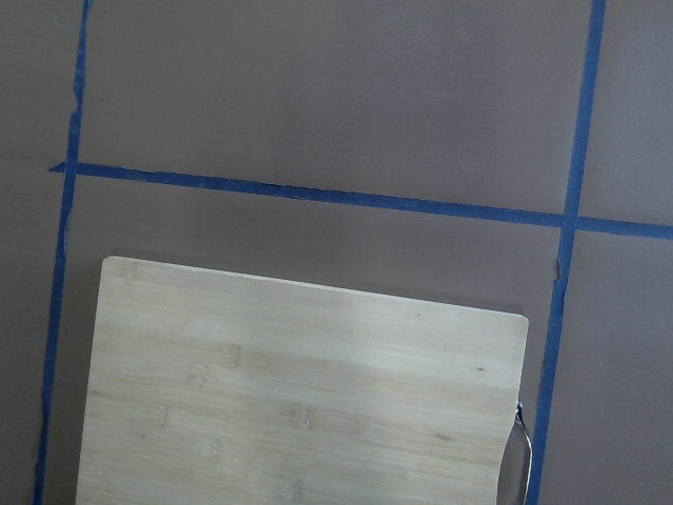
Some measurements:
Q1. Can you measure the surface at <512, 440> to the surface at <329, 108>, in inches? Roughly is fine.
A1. The distance separating the surface at <512, 440> and the surface at <329, 108> is roughly 12 inches.

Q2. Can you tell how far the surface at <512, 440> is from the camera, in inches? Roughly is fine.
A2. The surface at <512, 440> sits 15 inches from the camera.

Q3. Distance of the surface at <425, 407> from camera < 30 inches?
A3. Yes.

